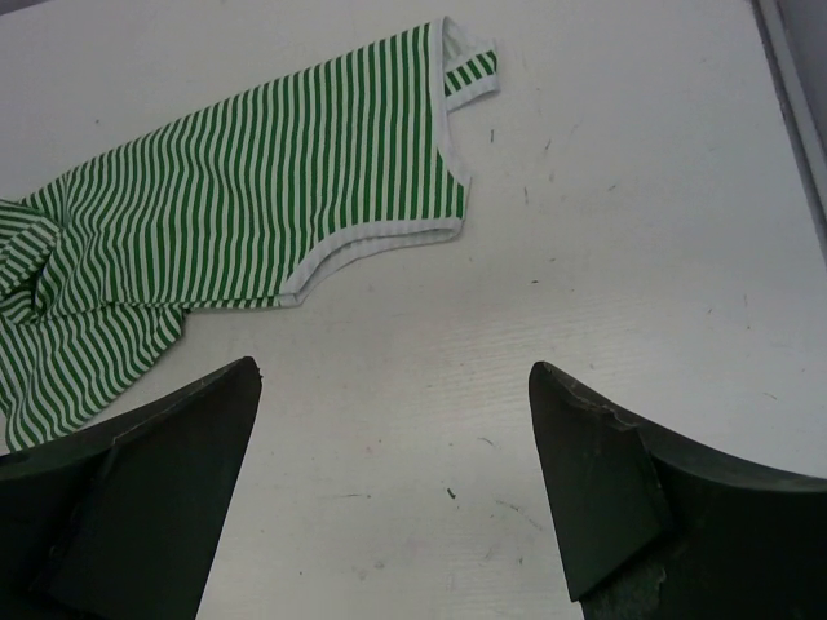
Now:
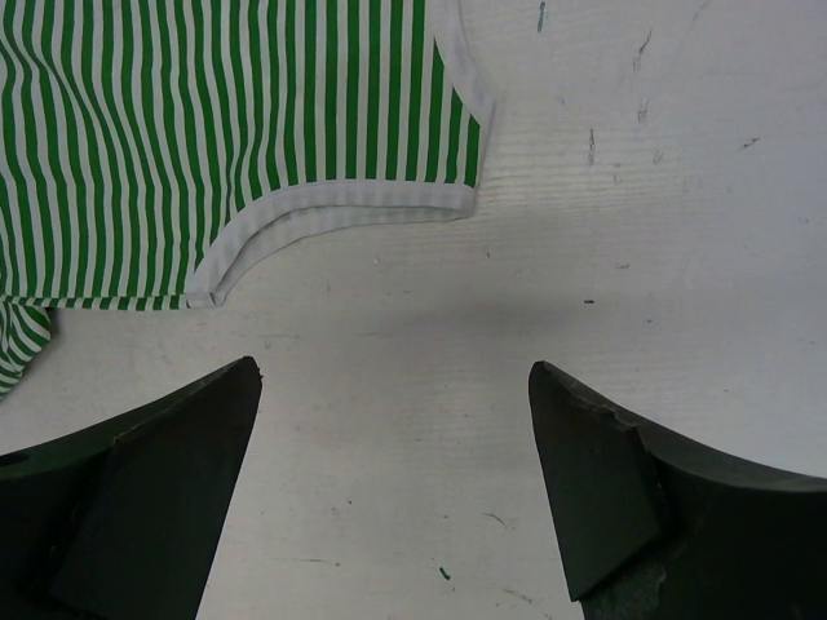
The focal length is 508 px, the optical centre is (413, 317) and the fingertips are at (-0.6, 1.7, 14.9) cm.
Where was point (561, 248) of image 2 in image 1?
[514, 252]
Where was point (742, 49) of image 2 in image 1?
[599, 144]
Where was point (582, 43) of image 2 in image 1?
[515, 146]
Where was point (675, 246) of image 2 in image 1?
[580, 245]
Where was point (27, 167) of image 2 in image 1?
[189, 223]
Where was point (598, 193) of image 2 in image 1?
[532, 218]
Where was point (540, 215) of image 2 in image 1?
[500, 234]
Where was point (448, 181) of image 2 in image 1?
[447, 216]
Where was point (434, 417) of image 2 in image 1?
[440, 368]
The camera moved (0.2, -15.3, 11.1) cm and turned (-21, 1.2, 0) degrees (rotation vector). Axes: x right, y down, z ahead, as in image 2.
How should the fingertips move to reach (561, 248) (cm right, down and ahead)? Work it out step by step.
Match in image 1: (514, 252)
Lens distortion: small
Without the rotation = (514, 252) rotated by (21, -1.2, 0) degrees = (515, 44)
Disparity in y = 44 - 248 = -204 px
Pixels from centre = 44 - 317 = -273 px
Depth = (focal length * move down - pixels from centre * move ahead) / disparity = (508 * (-15.3) - (-273) * 11.1) / (-204) = (-7772.4 - (-3030.3)) / (-204) = -4742.1 / (-204) = 23.2 cm
Right of the camera = (x - centre x) * depth / focal length = (561 - 413) * 23.2 / 508 = 6.8 cm
Down from the camera = (y - centre y) * depth / focal length = (248 - 317) * 23.2 / 508 = -3.2 cm
From the fingertips = (right, down, depth) - fingertips = (6.8, -3.2, 23.2) - (-0.6, 1.7, 14.9) = (7.4, -4.9, 8.3) cm
Between the fingers? no
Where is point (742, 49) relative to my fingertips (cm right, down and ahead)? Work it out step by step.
Match in image 1: (599, 144)
Lens distortion: small
Without the rotation = (599, 144) rotated by (21, -1.2, 0) degrees = (628, -103)
Disparity in y = -103 - 49 = -152 px
Pixels from centre = -103 - 317 = -420 px
Depth = (focal length * move down - pixels from centre * move ahead) / disparity = (508 * (-15.3) - (-420) * 11.1) / (-152) = (-7772.4 - (-4662)) / (-152) = -3110.4 / (-152) = 20.5 cm
Right of the camera ≈ 13.5 cm
Down from the camera ≈ -11.0 cm
From the fingertips = (right, down, depth) - fingertips = (13.5, -11.0, 20.5) - (-0.6, 1.7, 14.9) = (14.1, -12.7, 5.6) cm
Between the fingers? no
